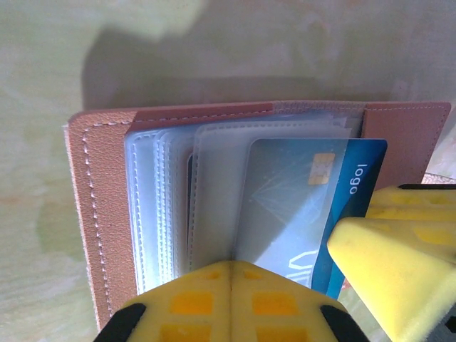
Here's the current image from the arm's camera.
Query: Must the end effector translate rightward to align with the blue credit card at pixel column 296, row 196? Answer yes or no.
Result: Yes
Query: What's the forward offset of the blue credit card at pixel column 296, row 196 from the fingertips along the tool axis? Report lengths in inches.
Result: 0.4 in
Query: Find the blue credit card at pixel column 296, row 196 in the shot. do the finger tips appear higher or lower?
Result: Lower
